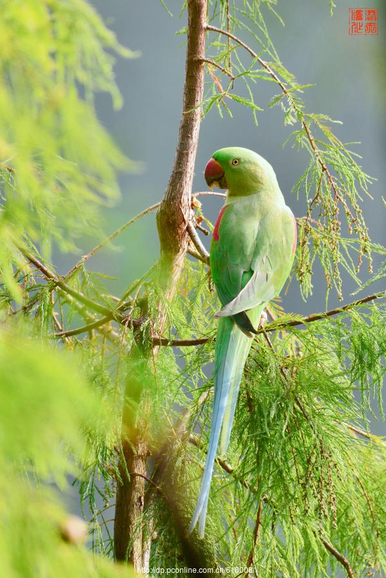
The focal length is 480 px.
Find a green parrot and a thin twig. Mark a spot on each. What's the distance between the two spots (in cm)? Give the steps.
Green parrot: pixel (242, 279), depth ≈ 60.8 cm
Thin twig: pixel (70, 289), depth ≈ 65.2 cm
Gap in the image plane ≈ 23.0 cm
Depth gap = 65.2 − 60.8 = 4.4 cm
Straight-line distance = √(gap in the image plane² + depth gap²) = √(23.0² + 4.4²) = 23.4 cm
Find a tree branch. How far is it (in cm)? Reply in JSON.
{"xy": [291, 103], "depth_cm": 68.8}
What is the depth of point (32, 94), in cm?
32.2
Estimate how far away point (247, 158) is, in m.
0.70
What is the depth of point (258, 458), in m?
0.57
